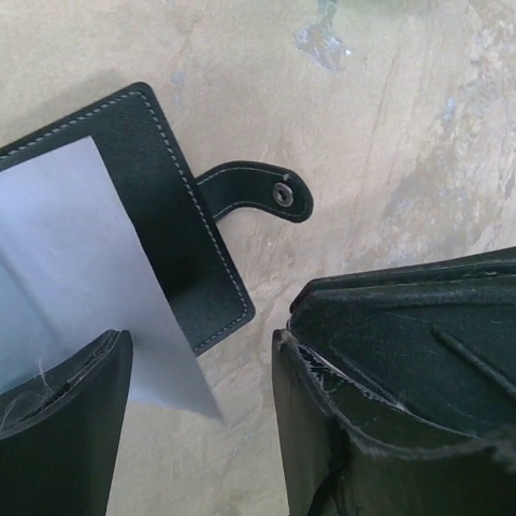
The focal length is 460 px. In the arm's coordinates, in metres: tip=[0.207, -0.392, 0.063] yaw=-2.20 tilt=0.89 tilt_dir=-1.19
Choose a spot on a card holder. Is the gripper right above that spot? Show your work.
Card holder: pixel (177, 204)
Where the gripper would land: (136, 311)
Offset right in the image ≈ 0.008 m
Offset up in the image ≈ 0.043 m
Image right, in the arm's axes = (cos(yaw), sin(yaw)) = (cos(-2.20), sin(-2.20)) = (-0.589, -0.808)
Image up, in the arm's axes = (-sin(yaw), cos(yaw)) = (0.808, -0.589)
Move = offset right × image right + offset up × image up = 0.008 × (-0.589, -0.808) + 0.043 × (0.808, -0.589) = (0.030, -0.032) m
New position = tip + move = (0.207, -0.392) + (0.030, -0.032) = (0.237, -0.424) m
Length of the move = √(0.030² + (-0.032)²) = 0.044 m
Lined up (within 0.02 m)? 0.044 ≥ 0.02, so no
